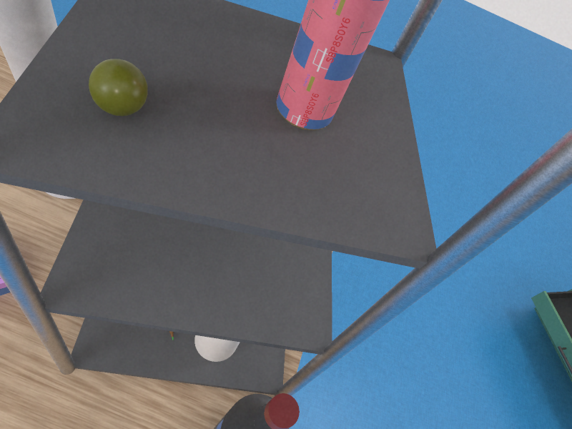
Work out how far pixel <563, 154> is from the camera's viewpoint.
A) 8 in
B) 17 in
C) 12 in
D) 6 in
A
Is the ball at <118, 87> at a shallower depth than pixel <196, 252>?
A) No
B) Yes
B
Depth of pixel <367, 106> from the viewer?
A) 51 in
B) 92 in
C) 29 in
D) 16 in
D
What distance separates pixel <99, 363> from the camera?
A) 24 in
B) 52 in
A
Find the distance between pixel <222, 370> and the camera.
A) 216 in
B) 26 in
C) 53 in
D) 107 in
B
Let me know the depth of pixel <213, 357>.
A) 26 in
B) 41 in
C) 67 in
A
How far does the camera sit from pixel <186, 367>?
A) 49 in
B) 26 in
B
Give the 3D distance separating pixel <367, 106> and the ball at <118, 87>.
A) 9 in
B) 18 in
A
